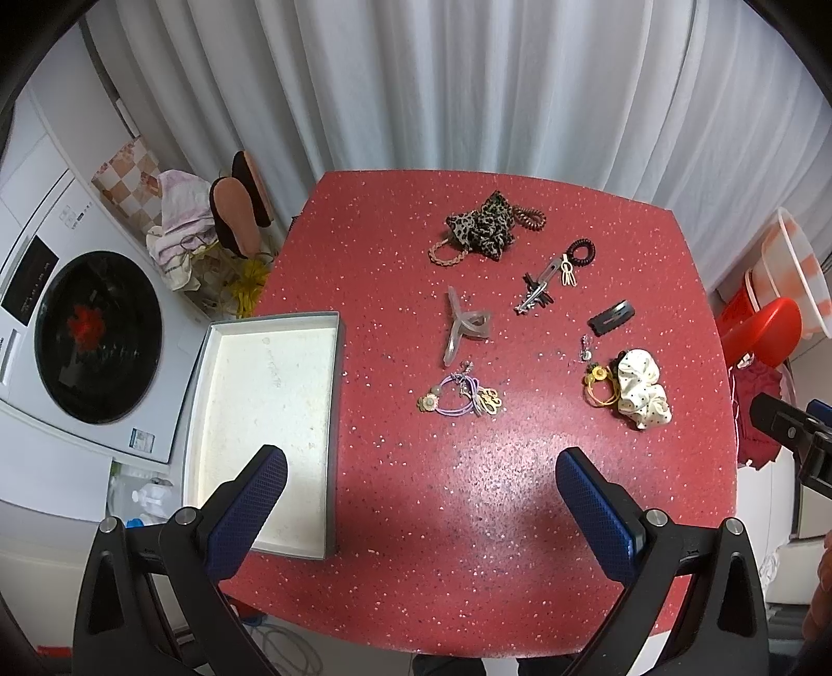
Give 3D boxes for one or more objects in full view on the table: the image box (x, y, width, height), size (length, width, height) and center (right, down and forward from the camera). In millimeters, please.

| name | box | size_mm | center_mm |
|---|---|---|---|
| white scrunchie | [618, 349, 54, 81] | [82, 80, 50] | [271, 58, 317] |
| clear plastic hair clip | [444, 287, 47, 80] | [94, 51, 30] | [62, -11, 384] |
| leopard print scrunchie | [428, 190, 118, 77] | [216, 84, 44] | [114, -167, 452] |

